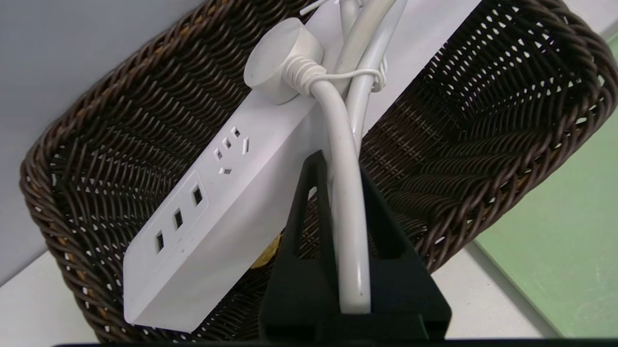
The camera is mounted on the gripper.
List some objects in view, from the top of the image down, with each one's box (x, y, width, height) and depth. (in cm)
- brown wicker basket: [20, 0, 598, 342]; 18.9 cm
- green mat: [477, 112, 141, 225]; 22.8 cm

